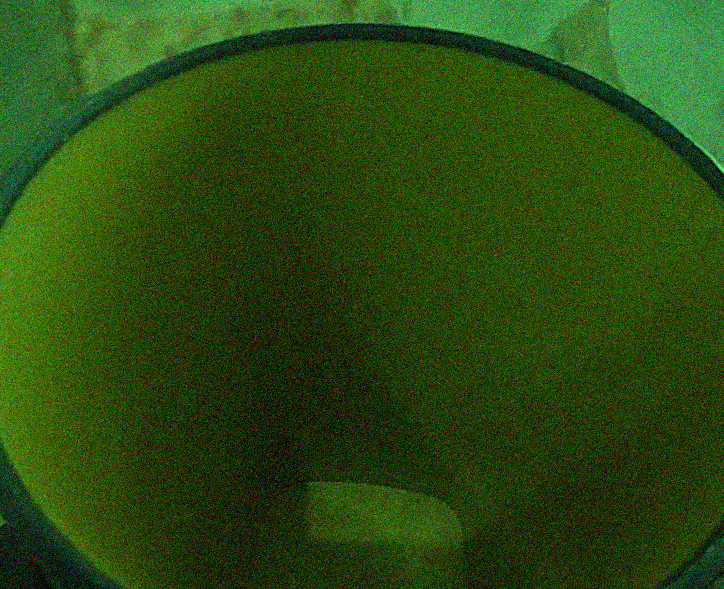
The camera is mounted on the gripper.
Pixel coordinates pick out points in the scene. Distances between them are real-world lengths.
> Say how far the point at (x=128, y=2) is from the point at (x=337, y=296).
9.9 centimetres or so.
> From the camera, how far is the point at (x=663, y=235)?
It's roughly 7.0 centimetres from the lens.
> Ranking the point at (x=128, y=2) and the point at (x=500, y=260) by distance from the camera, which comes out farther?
The point at (x=128, y=2) is farther.
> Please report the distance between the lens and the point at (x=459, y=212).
Roughly 8.5 centimetres.
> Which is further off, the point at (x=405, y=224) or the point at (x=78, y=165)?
Looks like the point at (x=405, y=224).
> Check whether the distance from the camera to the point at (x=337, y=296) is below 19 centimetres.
yes
